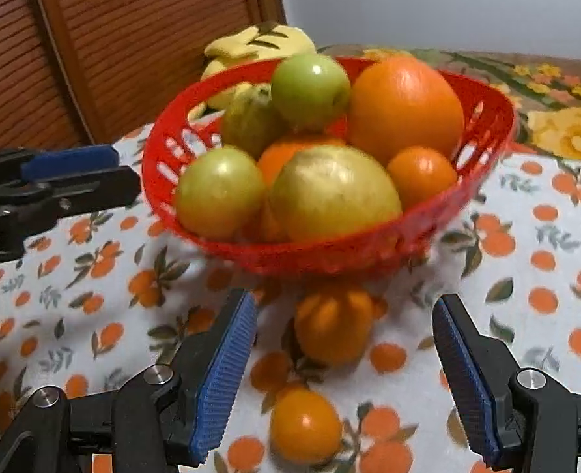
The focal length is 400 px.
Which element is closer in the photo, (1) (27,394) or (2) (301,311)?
(2) (301,311)

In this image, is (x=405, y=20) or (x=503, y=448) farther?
(x=405, y=20)

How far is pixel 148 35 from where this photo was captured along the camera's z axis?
89.0 centimetres

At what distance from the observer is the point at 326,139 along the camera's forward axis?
0.259 meters

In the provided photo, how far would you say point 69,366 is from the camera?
258 mm

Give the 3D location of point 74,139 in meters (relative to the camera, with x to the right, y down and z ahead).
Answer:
(-0.524, -0.213, 0.844)

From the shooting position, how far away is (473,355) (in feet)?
0.289

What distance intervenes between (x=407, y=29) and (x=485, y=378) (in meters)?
2.214

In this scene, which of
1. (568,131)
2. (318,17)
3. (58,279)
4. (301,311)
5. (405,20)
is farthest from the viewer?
(318,17)

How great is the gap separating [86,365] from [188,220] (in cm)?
14.4

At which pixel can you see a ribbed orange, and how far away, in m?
(333, 327), 0.197 m

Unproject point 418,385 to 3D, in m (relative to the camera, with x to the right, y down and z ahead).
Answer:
(0.067, 0.083, 0.201)

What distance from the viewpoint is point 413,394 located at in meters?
0.198

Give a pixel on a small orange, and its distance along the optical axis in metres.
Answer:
(304, 426), 0.172 metres

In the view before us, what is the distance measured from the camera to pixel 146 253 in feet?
1.097

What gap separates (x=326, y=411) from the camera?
17.8 centimetres

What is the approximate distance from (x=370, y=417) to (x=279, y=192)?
0.126m

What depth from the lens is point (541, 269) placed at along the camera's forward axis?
0.230 meters

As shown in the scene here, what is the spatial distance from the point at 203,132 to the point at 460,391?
0.280 meters
